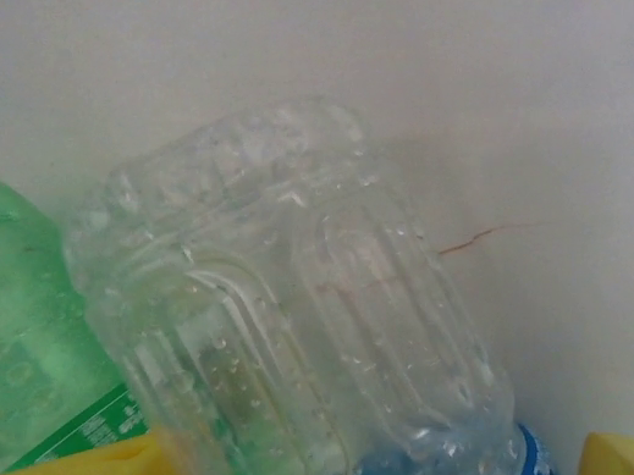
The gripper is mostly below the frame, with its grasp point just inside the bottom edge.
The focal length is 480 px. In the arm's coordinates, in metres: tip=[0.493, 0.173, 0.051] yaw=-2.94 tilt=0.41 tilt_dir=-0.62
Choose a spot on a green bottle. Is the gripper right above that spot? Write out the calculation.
Green bottle: at (64, 402)
Where the gripper would land: (390, 454)
Offset right in the image: about -0.069 m
Offset up in the image: about 0.006 m
Image right, in the arm's axes = (cos(yaw), sin(yaw)) = (cos(-2.94), sin(-2.94)) = (-0.980, -0.200)
Image up, in the arm's axes = (-sin(yaw), cos(yaw)) = (0.200, -0.980)
Move = offset right * image right + offset up * image up = -0.069 * (-0.980, -0.200) + 0.006 * (0.200, -0.980) = (0.069, 0.008) m
Goal = tip + move = (0.493, 0.173) + (0.069, 0.008) = (0.562, 0.181) m
Length of the move = sqrt(0.069^2 + 0.008^2) = 0.069 m
Lined up (within 0.02 m)? 0.069 >= 0.02, so no
